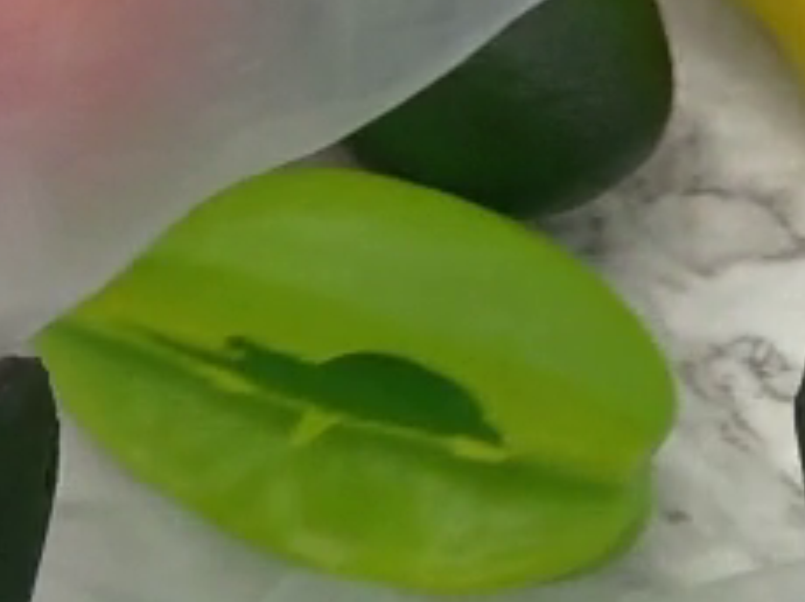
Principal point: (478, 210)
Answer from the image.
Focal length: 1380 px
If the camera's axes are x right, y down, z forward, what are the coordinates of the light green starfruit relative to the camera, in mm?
(-15, 26, 185)

